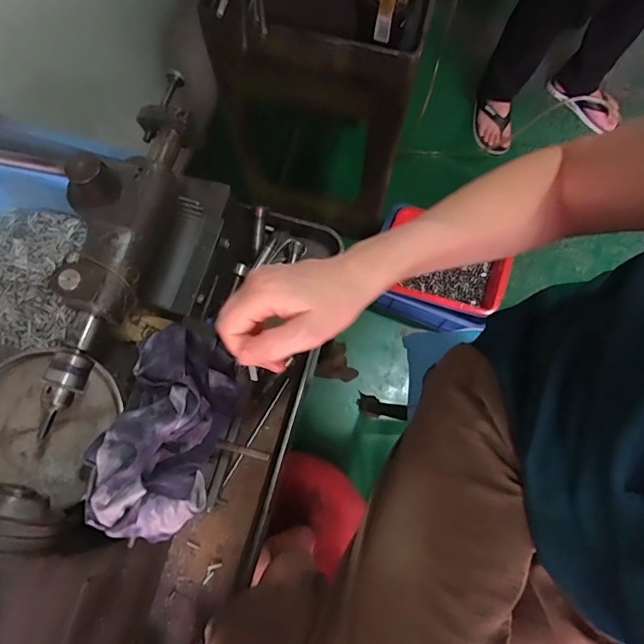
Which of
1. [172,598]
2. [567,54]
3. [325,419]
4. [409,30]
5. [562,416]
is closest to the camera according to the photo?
[562,416]

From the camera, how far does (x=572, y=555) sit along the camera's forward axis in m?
0.358

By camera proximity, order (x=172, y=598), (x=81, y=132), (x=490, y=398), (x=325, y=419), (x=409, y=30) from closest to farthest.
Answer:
(x=490, y=398), (x=172, y=598), (x=409, y=30), (x=81, y=132), (x=325, y=419)

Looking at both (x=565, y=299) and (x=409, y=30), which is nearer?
(x=565, y=299)

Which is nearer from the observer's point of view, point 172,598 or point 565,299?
point 565,299

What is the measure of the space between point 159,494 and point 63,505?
122 millimetres

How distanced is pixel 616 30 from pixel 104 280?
1559 millimetres

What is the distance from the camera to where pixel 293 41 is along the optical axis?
77.2 centimetres

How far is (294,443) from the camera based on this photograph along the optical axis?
1196 mm

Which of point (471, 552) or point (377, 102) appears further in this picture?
point (377, 102)

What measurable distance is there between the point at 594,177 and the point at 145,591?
24.07 inches

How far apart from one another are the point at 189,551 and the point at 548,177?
22.18 inches

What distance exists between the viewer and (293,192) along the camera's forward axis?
1.186 meters

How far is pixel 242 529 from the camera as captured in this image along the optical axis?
1.917ft

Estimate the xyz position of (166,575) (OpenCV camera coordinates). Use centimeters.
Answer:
(-19.0, 31.1, 57.3)

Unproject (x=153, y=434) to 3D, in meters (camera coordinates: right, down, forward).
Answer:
(-0.130, 0.087, 0.362)

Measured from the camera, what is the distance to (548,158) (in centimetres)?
36.1

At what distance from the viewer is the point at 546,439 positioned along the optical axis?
0.375 meters

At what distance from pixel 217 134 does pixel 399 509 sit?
954mm

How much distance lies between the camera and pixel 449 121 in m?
1.418

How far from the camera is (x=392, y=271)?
1.067 feet

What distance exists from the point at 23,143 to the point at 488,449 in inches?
25.39

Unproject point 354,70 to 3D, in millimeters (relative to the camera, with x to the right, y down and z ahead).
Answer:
(55, -420, 781)
